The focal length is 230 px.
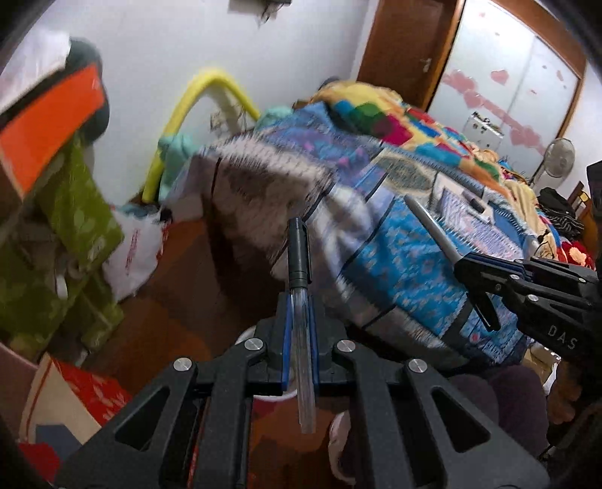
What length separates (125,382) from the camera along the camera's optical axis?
0.442 m

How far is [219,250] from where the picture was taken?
625mm

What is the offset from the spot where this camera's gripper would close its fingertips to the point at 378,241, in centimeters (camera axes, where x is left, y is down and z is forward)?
(-13.1, -3.7, 24.5)

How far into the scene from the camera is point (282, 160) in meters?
0.385

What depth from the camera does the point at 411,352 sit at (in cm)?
40.1

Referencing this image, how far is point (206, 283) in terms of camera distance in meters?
0.726

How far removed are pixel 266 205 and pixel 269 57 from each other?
1254 millimetres

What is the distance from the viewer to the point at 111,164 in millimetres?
620

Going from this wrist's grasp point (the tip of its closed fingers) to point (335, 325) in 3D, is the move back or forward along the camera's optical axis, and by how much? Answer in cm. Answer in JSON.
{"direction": "back", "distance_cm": 4.0}

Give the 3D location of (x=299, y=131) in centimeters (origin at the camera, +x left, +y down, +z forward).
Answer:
(0.4, -25.1, 47.8)

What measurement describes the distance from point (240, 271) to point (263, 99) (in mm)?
1137

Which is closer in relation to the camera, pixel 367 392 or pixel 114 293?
pixel 367 392

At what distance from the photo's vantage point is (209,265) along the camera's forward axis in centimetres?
77.0

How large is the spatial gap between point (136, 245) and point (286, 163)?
1.853 ft

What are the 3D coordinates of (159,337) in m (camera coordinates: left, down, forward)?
(0.434, 0.291, 0.569)

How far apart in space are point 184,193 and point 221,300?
0.389 m

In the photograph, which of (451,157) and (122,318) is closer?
(122,318)

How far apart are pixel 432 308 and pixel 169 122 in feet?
3.598

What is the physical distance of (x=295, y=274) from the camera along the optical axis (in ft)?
0.415

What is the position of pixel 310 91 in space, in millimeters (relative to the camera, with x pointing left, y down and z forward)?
(-85, -1350, 1745)

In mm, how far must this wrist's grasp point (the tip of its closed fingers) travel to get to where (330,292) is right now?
284

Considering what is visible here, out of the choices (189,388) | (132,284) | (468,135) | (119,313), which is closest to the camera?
(189,388)

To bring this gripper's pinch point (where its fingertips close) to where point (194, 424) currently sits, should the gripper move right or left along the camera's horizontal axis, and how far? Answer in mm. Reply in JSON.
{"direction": "left", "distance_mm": 33}

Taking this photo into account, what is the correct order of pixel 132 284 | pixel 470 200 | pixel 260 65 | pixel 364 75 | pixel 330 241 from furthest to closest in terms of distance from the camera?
pixel 364 75 → pixel 260 65 → pixel 132 284 → pixel 470 200 → pixel 330 241

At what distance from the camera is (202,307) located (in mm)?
669

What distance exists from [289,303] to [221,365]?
5.0 centimetres
